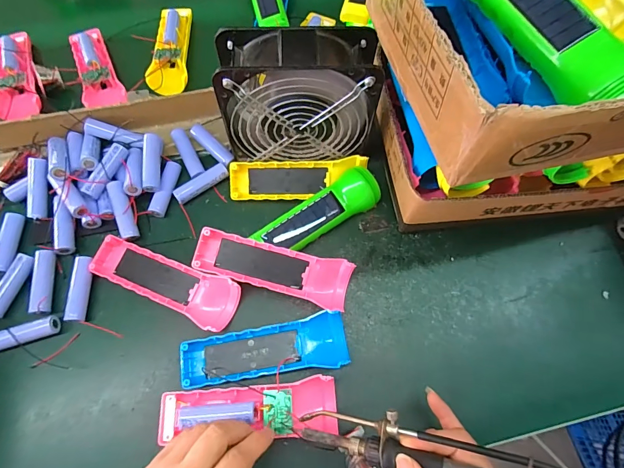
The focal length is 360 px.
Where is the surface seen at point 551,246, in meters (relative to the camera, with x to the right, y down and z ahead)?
(0.270, 0.014, 0.403)

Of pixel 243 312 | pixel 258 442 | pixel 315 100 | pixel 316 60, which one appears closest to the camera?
pixel 258 442

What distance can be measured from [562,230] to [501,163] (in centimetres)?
24.8

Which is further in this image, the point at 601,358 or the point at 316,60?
the point at 601,358

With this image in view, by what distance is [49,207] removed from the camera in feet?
1.30

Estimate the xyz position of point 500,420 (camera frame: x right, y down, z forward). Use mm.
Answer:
(177, 175, 335)

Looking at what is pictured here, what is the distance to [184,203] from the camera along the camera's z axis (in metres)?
0.41

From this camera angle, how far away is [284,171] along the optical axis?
0.41m

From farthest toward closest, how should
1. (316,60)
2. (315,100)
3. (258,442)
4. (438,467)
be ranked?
(315,100), (316,60), (258,442), (438,467)

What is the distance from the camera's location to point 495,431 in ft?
1.09

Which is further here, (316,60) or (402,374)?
(402,374)

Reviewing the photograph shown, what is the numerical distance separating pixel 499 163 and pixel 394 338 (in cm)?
20.6

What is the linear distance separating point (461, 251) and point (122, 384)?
0.38m

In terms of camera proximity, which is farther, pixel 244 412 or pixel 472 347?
pixel 472 347

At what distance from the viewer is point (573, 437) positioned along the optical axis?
95.6cm

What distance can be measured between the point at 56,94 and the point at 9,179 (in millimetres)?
139

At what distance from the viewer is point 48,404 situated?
0.34 m

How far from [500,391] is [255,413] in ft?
0.77

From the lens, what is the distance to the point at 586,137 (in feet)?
0.70

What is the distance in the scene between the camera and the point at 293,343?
34.9 centimetres

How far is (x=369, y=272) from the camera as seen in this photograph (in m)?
0.39

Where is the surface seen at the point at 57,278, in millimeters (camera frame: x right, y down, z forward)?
(-269, 47, 377)

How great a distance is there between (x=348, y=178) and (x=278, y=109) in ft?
0.36
